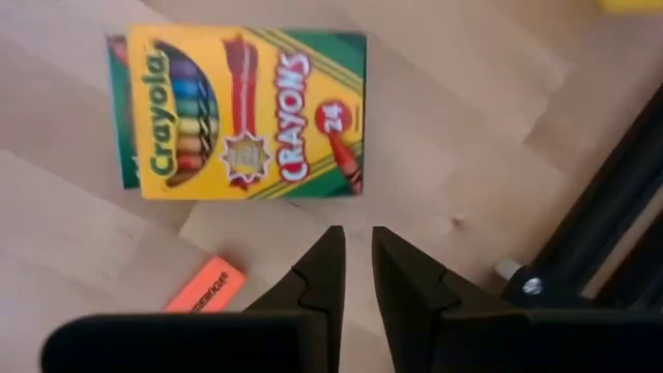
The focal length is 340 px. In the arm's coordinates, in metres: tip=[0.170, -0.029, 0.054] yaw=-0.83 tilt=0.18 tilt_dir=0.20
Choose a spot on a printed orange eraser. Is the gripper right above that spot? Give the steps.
Printed orange eraser: pixel (205, 295)
Spot straight below the gripper: (337, 192)
Offset right in the image ≈ -0.069 m
Offset up in the image ≈ -0.051 m
Image right, in the arm's axes = (cos(yaw), sin(yaw)) = (cos(-0.83), sin(-0.83)) = (0.675, -0.738)
Image up, in the arm's axes = (-sin(yaw), cos(yaw)) = (0.738, 0.675)
Move = offset right × image right + offset up × image up = -0.069 × (0.675, -0.738) + (-0.051) × (0.738, 0.675) = (-0.084, 0.016) m
Target = tip + move = (0.170, -0.029) + (-0.084, 0.016) = (0.086, -0.013) m
Distance to move = √((-0.084)² + 0.016²) = 0.086 m
Lined up (within 0.02 m)? 0.086 ≥ 0.02, so no
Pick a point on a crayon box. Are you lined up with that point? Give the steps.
Crayon box: pixel (247, 93)
Spot straight below the gripper: (337, 192)
Offset right in the image ≈ -0.040 m
Offset up in the image ≈ 0.049 m
Image right, in the arm's axes = (cos(yaw), sin(yaw)) = (cos(-0.83), sin(-0.83)) = (0.675, -0.738)
Image up, in the arm's axes = (-sin(yaw), cos(yaw)) = (0.738, 0.675)
Move = offset right × image right + offset up × image up = -0.040 × (0.675, -0.738) + 0.049 × (0.738, 0.675) = (0.009, 0.063) m
Target = tip + move = (0.170, -0.029) + (0.009, 0.063) = (0.179, 0.034) m
Distance to move = √(0.009² + 0.063²) = 0.064 m
Lined up (within 0.02 m)? 0.064 ≥ 0.02, so no
